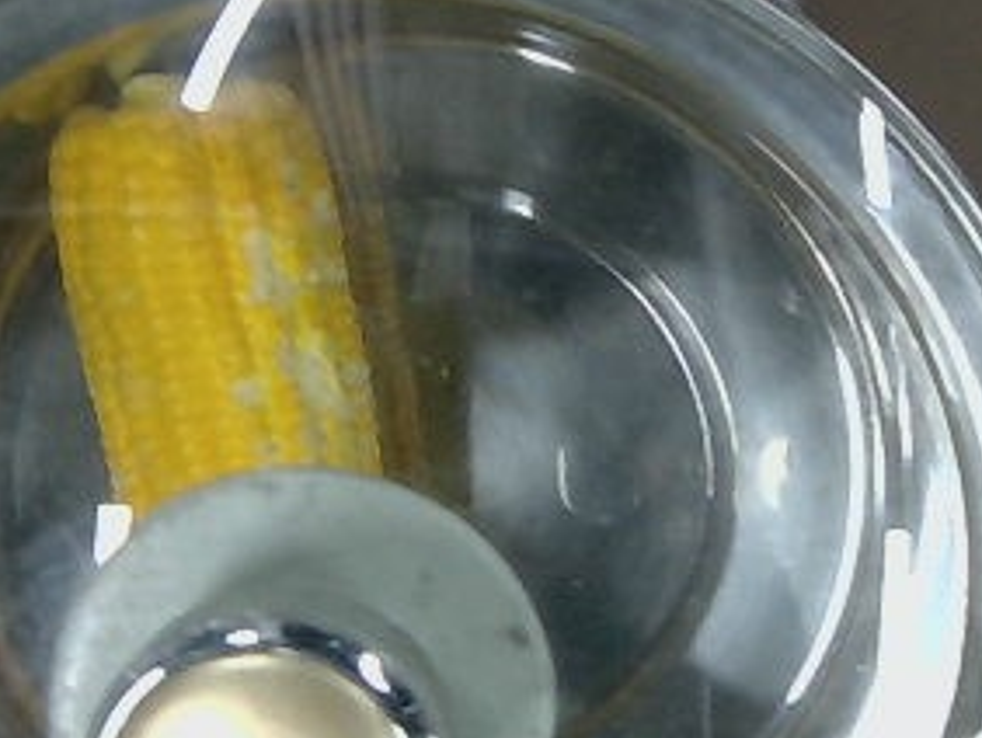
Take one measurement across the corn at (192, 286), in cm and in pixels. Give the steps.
Actual span ≈ 4.9 cm
Edges: (72, 309), (346, 258)
Span in the image = √((346 - 72)² + (309 - 258)²) = 279 px
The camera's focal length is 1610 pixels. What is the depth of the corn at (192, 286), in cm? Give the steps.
Distance from the camera = focal length × actual span / span in the image = 1610 × 4.9 / 279 = 28.3 cm
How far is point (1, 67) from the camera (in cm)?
25.8
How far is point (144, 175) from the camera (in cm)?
28.2
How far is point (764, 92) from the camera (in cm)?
26.0
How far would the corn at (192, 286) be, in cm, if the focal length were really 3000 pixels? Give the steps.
Distance from the camera = focal length × actual span / span in the image = 3000 × 4.9 / 279 = 52.7 cm
